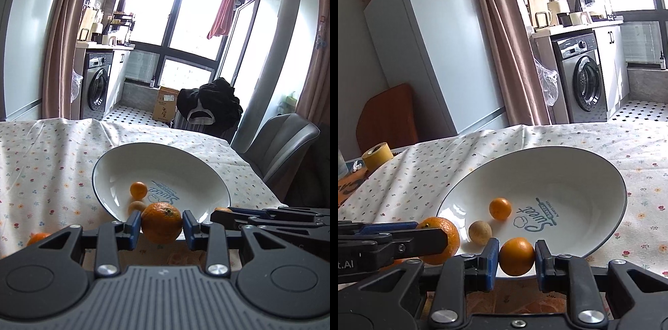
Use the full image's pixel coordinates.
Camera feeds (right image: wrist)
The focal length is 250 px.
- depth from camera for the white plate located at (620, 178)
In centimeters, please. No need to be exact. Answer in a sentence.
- The white plate located at (620, 178) lies at roughly 24cm from the camera.
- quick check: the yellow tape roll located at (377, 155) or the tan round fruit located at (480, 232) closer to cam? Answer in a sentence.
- In this photo, of the yellow tape roll located at (377, 155) and the tan round fruit located at (480, 232), the one closer to the camera is the tan round fruit.
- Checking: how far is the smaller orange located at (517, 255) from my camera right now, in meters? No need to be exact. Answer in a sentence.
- The camera is separated from the smaller orange located at (517, 255) by 0.12m.
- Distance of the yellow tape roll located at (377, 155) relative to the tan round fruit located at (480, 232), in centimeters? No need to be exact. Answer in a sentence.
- From the tan round fruit located at (480, 232) to the yellow tape roll located at (377, 155) it is 45cm.
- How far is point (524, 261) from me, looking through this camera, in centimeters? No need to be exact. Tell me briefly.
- The distance between the lens and point (524, 261) is 12cm.
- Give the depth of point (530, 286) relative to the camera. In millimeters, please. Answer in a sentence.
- Seen from the camera, point (530, 286) lies at a depth of 203mm.
